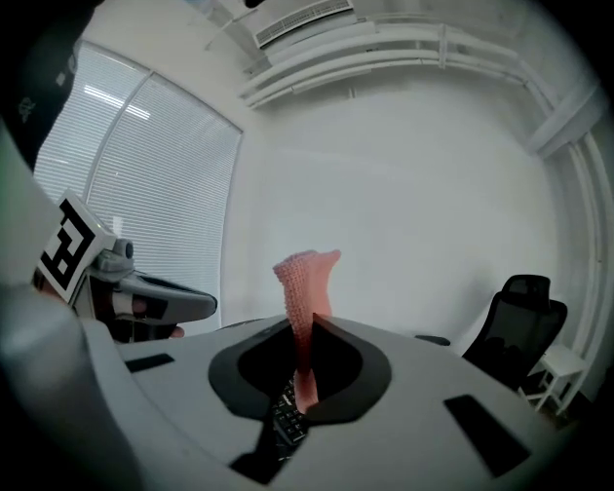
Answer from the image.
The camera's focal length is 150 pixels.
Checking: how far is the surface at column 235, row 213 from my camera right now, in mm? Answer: 1305
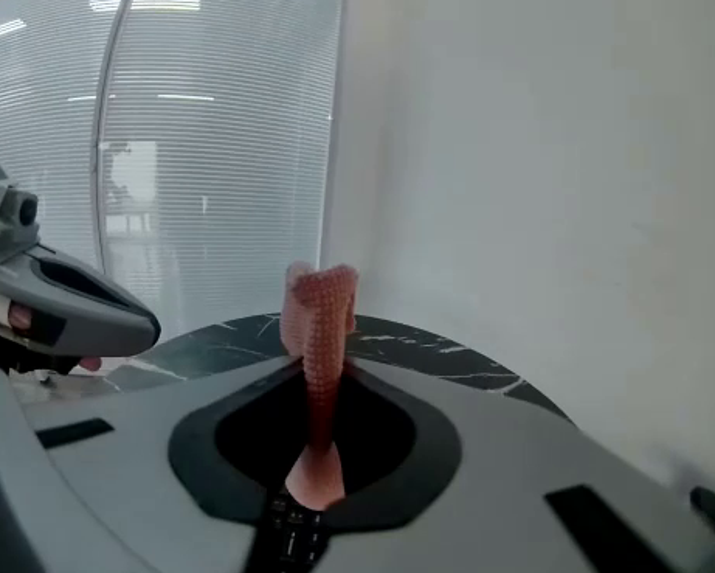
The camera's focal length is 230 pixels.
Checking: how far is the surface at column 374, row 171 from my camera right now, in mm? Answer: 1132
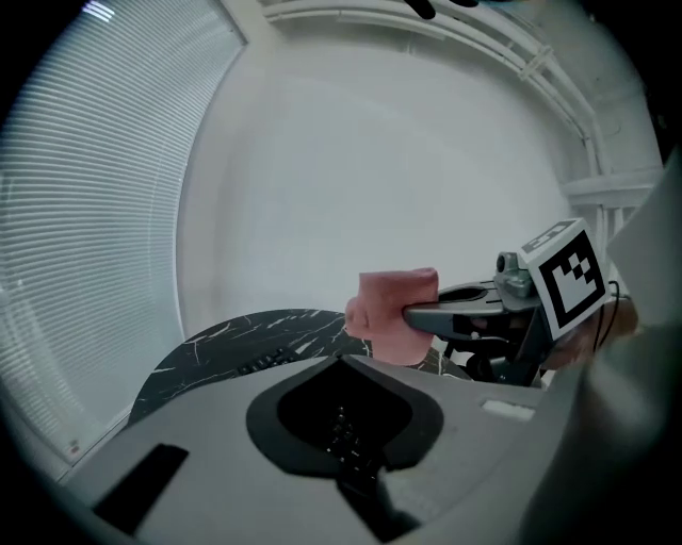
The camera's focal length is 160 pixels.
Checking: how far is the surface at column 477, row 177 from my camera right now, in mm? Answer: 718
